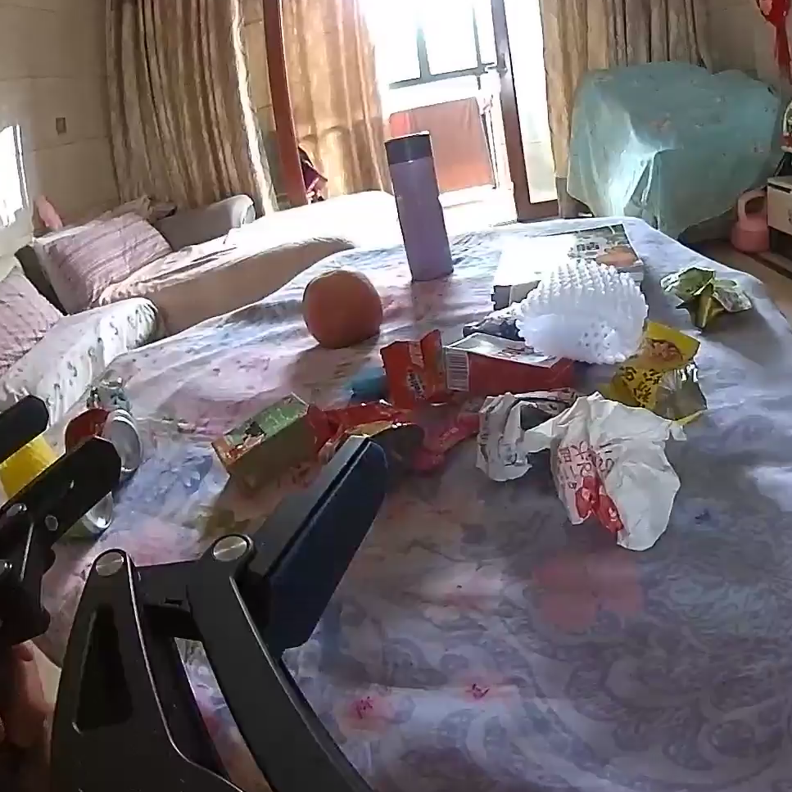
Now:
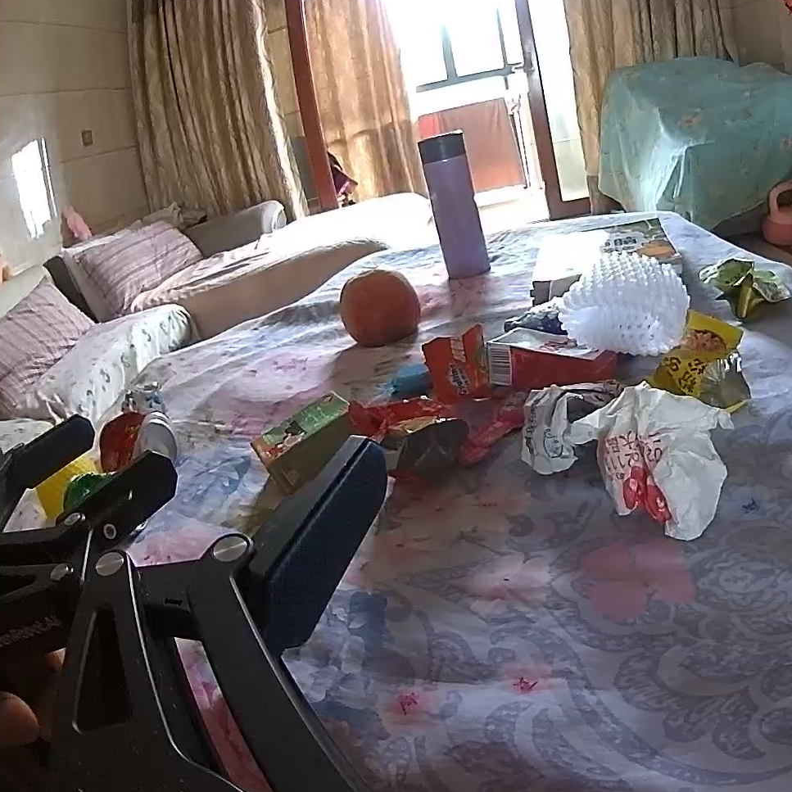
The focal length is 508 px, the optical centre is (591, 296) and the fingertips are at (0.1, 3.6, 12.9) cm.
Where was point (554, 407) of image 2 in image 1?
[508, 415]
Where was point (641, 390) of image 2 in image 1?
[593, 400]
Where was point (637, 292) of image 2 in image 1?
[594, 301]
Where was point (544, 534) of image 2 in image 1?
[496, 542]
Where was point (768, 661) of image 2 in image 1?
[718, 673]
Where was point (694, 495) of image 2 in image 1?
[646, 506]
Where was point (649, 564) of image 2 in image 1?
[600, 574]
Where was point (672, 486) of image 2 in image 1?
[623, 496]
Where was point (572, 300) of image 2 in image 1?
[529, 308]
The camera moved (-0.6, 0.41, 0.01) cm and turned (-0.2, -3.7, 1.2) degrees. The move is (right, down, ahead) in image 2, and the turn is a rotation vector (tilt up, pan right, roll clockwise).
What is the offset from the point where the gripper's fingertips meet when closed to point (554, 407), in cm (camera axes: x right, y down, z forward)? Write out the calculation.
Match in image 1: (508, 415)
Lens distortion: too large to triangulate
Estimated depth ≈ 25.6 cm
Right of the camera = (x − centre x) × depth / focal length = (554 − 591) × 25.6 / 508 = -1.9 cm
Down from the camera = (y − centre y) × depth / focal length = (407 − 296) × 25.6 / 508 = 5.6 cm
From the fingertips = (right, down, depth) − fingertips = (-1.9, 5.6, 25.6) − (0.1, 3.6, 12.9) = (-2.0, 2.0, 12.7) cm
Would the fingertips close on that exact spot? no
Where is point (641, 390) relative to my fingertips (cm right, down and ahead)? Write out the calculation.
Match in image 1: (593, 400)
Lens distortion: small
Corrected for the turn = (593, 400) rotated by (0.2, 3.7, -1.2) degrees = (628, 398)
Shift in x = 628 − 641 = -13 px
Pixels from centre = 628 − 591 = 37 px
Depth = (focal length × move right − pixels from centre × move ahead) / shift = (508 × (-0.6) − 37 × 0.01) / (-13) = (-304.8 − 0.37) / (-13) = -305.17 / (-13) = 23.5 cm
Right of the camera = (x − centre x) × depth / focal length = (641 − 591) × 23.5 / 508 = 2.3 cm
Down from the camera = (y − centre y) × depth / focal length = (390 − 296) × 23.5 / 508 = 4.3 cm
From the fingertips = (right, down, depth) − fingertips = (2.3, 4.3, 23.5) − (0.1, 3.6, 12.9) = (2.2, 0.7, 10.6) cm
Would the fingertips close on that exact spot? no
